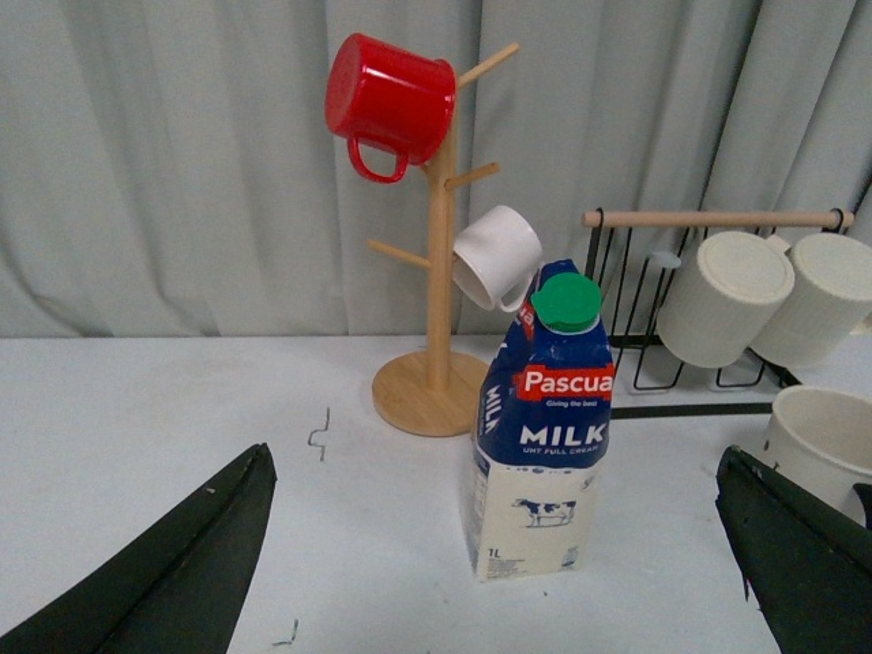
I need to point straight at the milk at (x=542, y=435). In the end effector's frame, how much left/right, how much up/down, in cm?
right by 5 centimeters, then down by 12 centimeters
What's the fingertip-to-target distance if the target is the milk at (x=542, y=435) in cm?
19 centimeters
